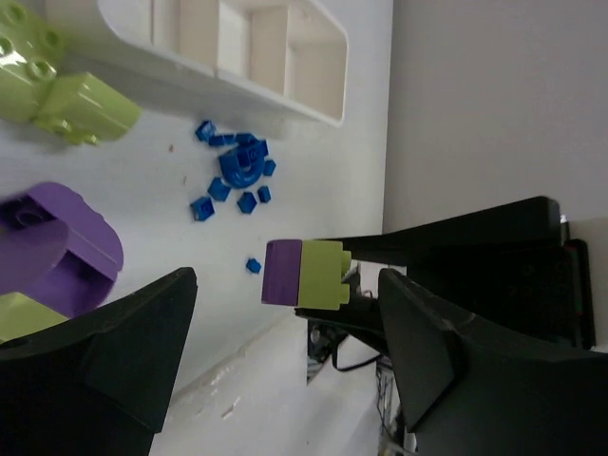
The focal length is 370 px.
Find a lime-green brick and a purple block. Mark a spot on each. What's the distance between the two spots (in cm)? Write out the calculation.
Lime-green brick: at (324, 263), depth: about 17.6 cm
Purple block: at (283, 252), depth: about 17.8 cm
Difference in the image plane: about 2.0 cm
Depth difference = 17.8 - 17.6 = 0.2 cm
Total distance = sqrt(difference in the image plane^2 + depth difference^2) = sqrt(2.0^2 + 0.2^2) = 2.0 cm
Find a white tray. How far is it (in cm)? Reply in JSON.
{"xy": [271, 57], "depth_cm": 32.7}
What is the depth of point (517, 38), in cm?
65.5
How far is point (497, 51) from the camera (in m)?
0.673
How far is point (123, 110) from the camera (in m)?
0.190
